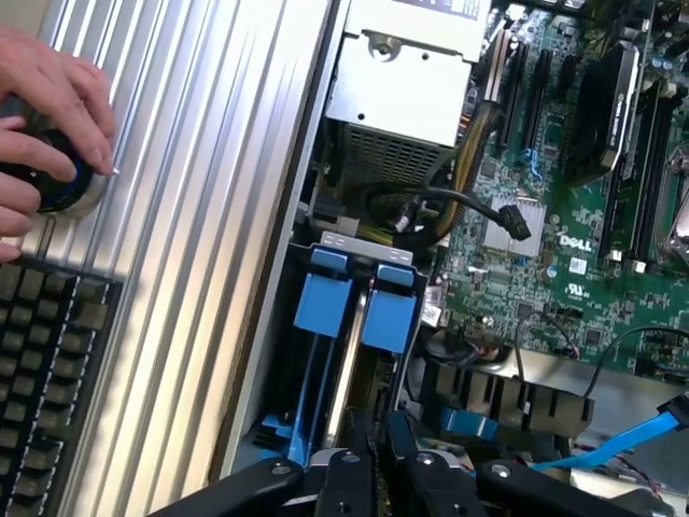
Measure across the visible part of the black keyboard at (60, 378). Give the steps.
Actual size: about 17.8 cm
Edges: (60, 268), (60, 494)
Apparent size = 494 - 268 = 226 px
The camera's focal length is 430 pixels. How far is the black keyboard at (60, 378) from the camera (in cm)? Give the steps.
Distance = focal length * actual size / apparent size = 430 * 17.8 / 226 = 33.9 cm
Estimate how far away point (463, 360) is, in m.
0.32
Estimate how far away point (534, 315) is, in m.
0.34
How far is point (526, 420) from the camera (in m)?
0.26
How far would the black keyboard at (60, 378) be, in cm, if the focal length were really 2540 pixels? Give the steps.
Distance = focal length * actual size / apparent size = 2540 * 17.8 / 226 = 200.1 cm
